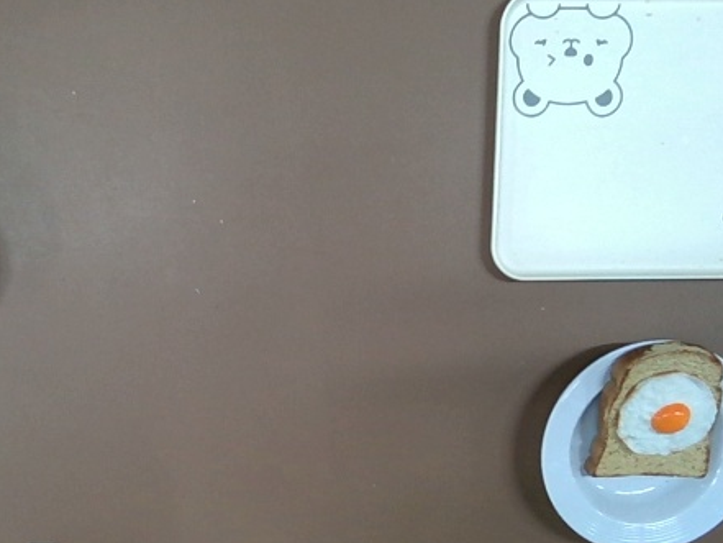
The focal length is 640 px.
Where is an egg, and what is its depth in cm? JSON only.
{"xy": [668, 412], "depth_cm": 59.9}
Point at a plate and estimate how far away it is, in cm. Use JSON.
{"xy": [646, 514], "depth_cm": 64.8}
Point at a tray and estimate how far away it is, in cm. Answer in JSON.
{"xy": [653, 128], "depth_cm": 60.5}
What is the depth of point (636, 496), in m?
0.653
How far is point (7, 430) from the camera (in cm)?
64.5
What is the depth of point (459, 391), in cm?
64.7
